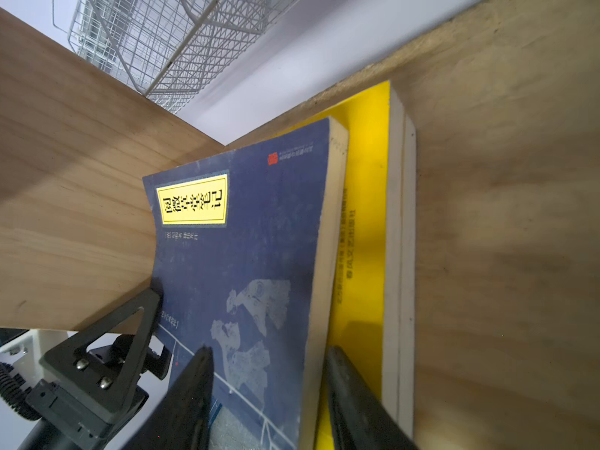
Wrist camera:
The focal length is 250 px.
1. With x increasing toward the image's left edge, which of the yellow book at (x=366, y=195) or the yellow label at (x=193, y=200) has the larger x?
the yellow label
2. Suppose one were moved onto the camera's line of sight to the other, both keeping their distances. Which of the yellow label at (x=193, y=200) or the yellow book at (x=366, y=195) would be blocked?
the yellow label
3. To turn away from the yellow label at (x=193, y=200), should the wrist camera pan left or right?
right
